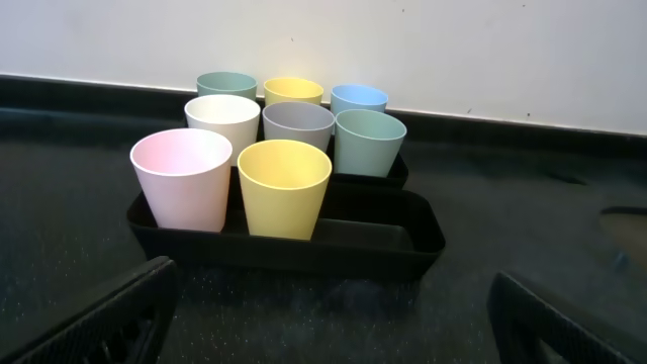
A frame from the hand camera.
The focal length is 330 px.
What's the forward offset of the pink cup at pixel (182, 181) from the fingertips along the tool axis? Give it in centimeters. 13.0 centimeters in the pointing direction.
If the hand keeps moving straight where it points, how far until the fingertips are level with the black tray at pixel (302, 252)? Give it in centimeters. Looks like 13.5 centimeters.
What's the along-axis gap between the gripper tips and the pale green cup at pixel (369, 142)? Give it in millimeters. 233 millimeters or so.
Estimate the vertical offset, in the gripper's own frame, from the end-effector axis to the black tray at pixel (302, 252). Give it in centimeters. In the gripper's own frame, the vertical correction needed to align with the black tray at pixel (302, 252) is 9.0 centimeters down.
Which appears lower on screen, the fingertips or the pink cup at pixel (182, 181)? The fingertips are lower in the frame.
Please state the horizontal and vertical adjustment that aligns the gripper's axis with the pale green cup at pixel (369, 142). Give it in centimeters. Move the gripper 3.6 centimeters right and 3.2 centimeters down.
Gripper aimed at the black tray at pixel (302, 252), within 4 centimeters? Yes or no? No
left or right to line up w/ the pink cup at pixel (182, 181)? Left, no doubt.
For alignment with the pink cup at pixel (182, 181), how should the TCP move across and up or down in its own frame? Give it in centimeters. Aligning the claw with the pink cup at pixel (182, 181) in the gripper's own frame takes 10.3 centimeters left and 2.8 centimeters down.
